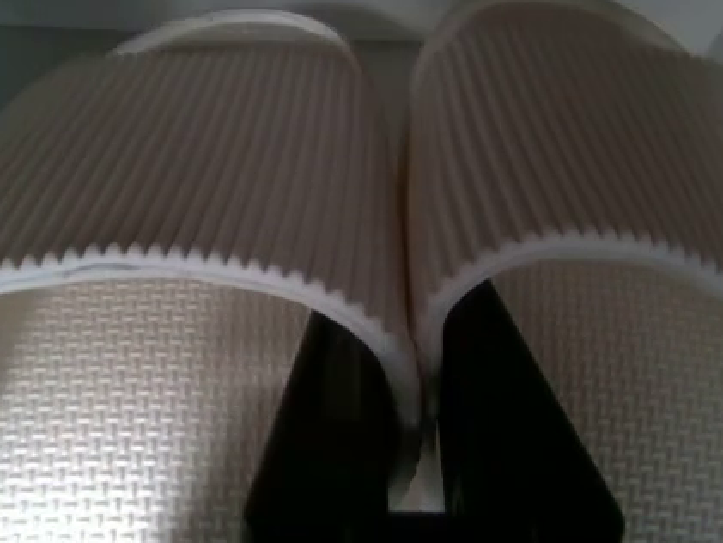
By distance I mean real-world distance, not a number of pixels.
(1) Tell me the distance between pixel (30,43) and pixel (710,24). A rough figure will do. Reply in plain English.
Solution: Just about 32 cm.
(2) Estimate the distance between the camera and pixel (85,12). A rough figure will do. Reply in plain English.
Solution: About 27 cm.
(3) At what distance from the camera does pixel (703,0) appear? A rough figure will do. Reply in plain English.
Solution: Pixel (703,0) sits about 25 cm away.
(4) Between pixel (85,12) and pixel (703,0), how far is it? A rough figure will do. Reply in plain English.
Solution: approx 28 cm
(5) Estimate how far from the lens pixel (710,24) is. A rough figure will do. Reply in plain English.
Solution: Its depth is about 26 cm.
